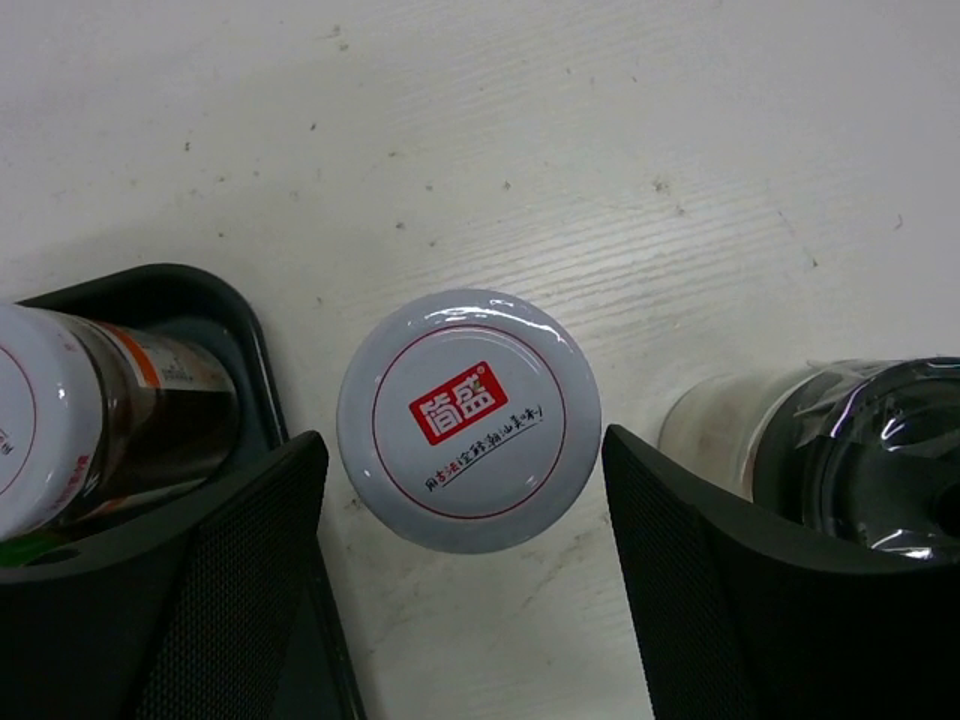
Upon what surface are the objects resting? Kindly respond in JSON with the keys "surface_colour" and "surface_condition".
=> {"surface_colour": "off-white", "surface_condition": "marked with small dark specks"}
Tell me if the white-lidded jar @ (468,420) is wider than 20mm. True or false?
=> True.
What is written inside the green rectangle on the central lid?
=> The rectangle on the central lid is red rather than green, and it bears the Chinese characters 简盛.
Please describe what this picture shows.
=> The picture shows a round white lid between two dark gripper fingers, with a white-lidded jar of dark contents in a dark tray to the left and a black-topped container to the right.
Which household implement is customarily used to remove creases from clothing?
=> A clothes iron
